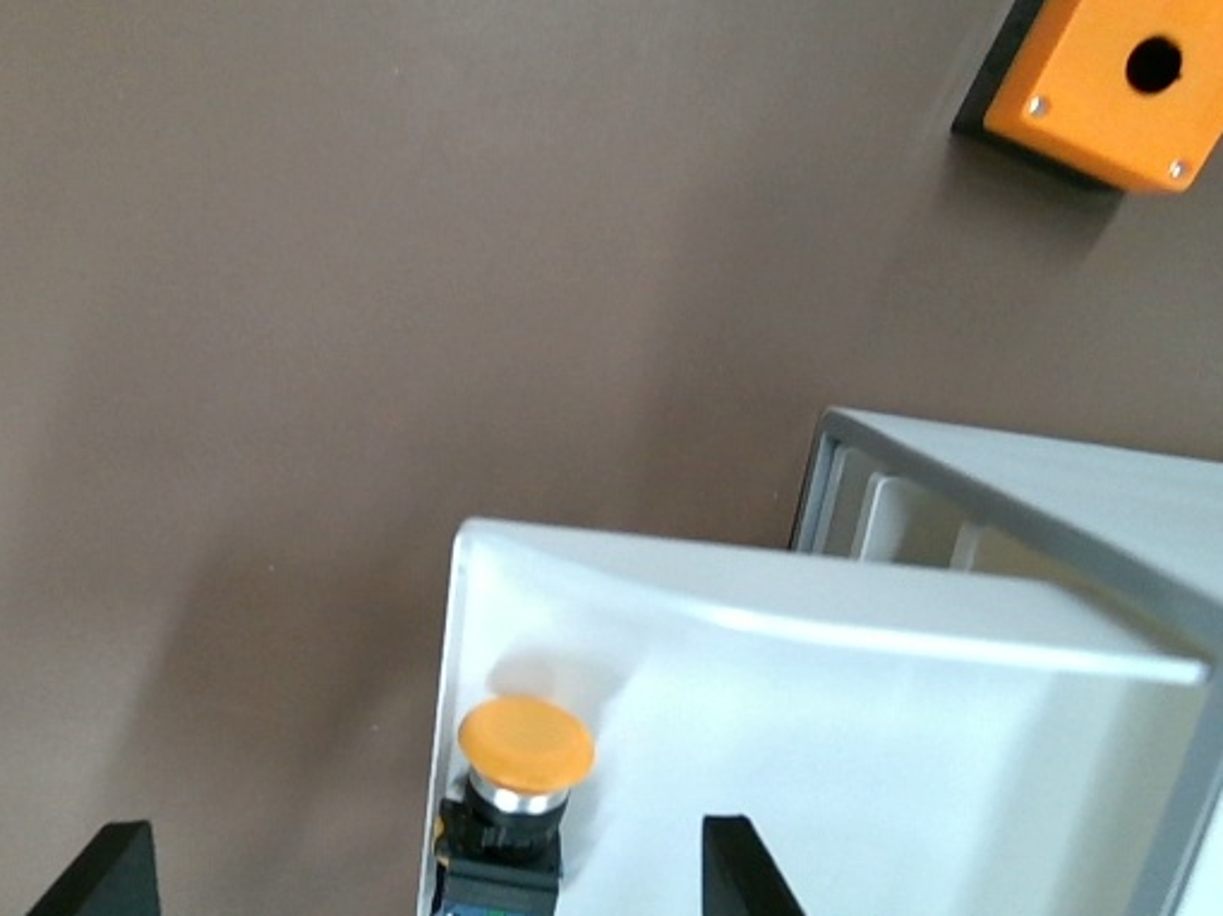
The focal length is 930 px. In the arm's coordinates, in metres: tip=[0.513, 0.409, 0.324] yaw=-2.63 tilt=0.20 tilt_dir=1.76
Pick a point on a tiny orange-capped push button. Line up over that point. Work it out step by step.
Tiny orange-capped push button: at (519, 742)
Going straight down, the gripper lands at: (471, 594)
Gap right in the image ≈ 0.013 m
Gap up in the image ≈ -0.037 m
Image right, in the arm's axes = (cos(yaw), sin(yaw)) = (cos(-2.63), sin(-2.63)) = (-0.872, -0.490)
Image up, in the arm's axes = (-sin(yaw), cos(yaw)) = (0.490, -0.872)
Move = gap right × image right + gap up × image up = 0.013 × (-0.872, -0.490) + (-0.037) × (0.490, -0.872) = (-0.029, 0.026) m
Target = tip + move = (0.513, 0.409) + (-0.029, 0.026) = (0.484, 0.435) m
Distance to move = √((-0.029)² + 0.026²) = 0.039 m
Lined up already (within 0.02 m)? 0.039 ≥ 0.02, so no
